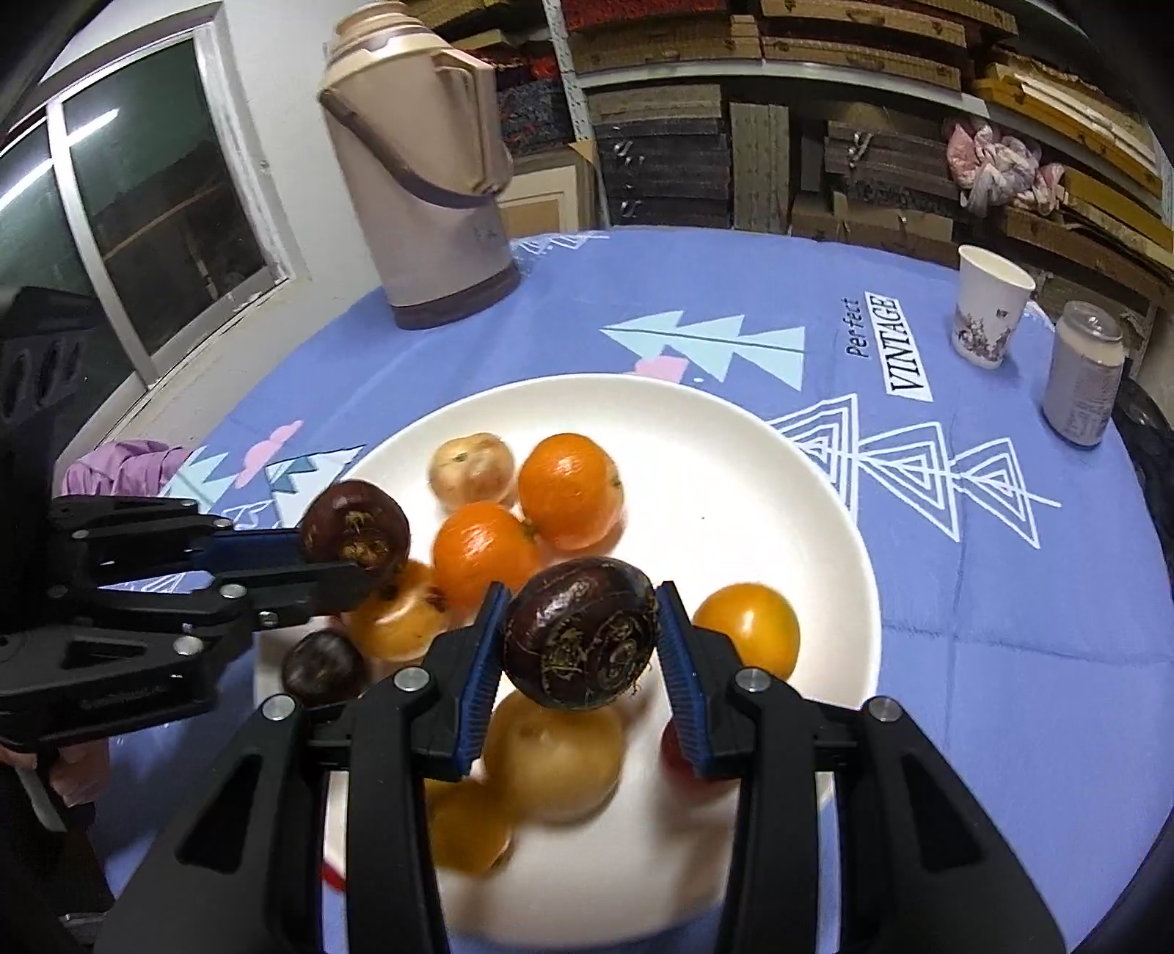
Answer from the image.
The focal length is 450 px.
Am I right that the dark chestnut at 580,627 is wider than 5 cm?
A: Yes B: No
B
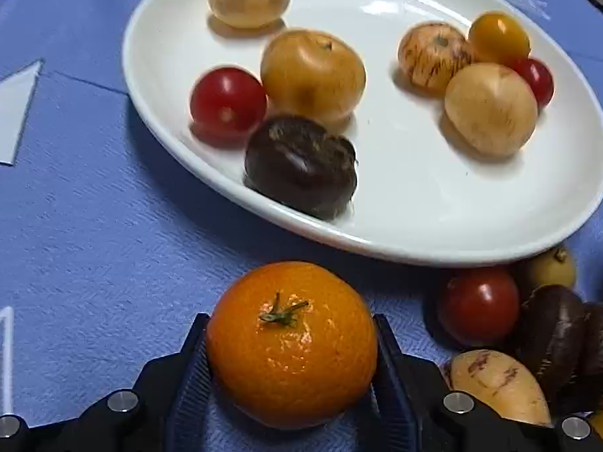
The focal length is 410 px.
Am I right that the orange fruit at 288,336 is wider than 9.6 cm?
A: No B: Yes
A
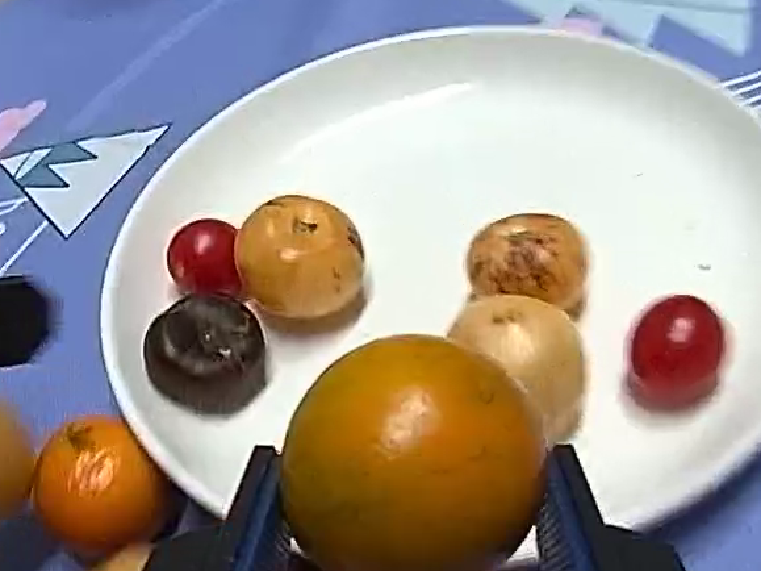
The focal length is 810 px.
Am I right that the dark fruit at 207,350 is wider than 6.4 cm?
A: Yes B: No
B
